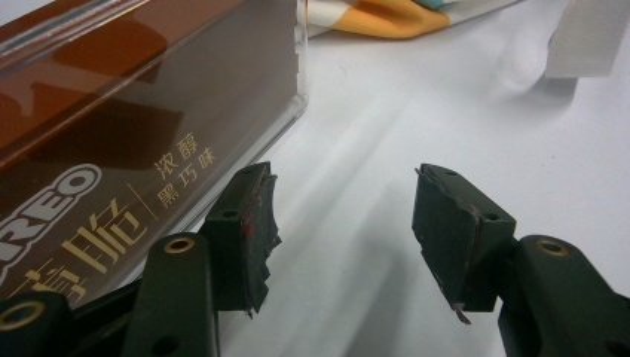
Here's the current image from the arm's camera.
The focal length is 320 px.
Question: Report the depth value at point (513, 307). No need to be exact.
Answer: 6 centimeters

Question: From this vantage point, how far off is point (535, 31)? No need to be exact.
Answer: 20 centimeters

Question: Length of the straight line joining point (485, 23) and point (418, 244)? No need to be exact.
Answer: 16 centimeters

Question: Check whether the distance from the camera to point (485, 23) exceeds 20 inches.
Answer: no

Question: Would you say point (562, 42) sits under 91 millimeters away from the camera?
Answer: no

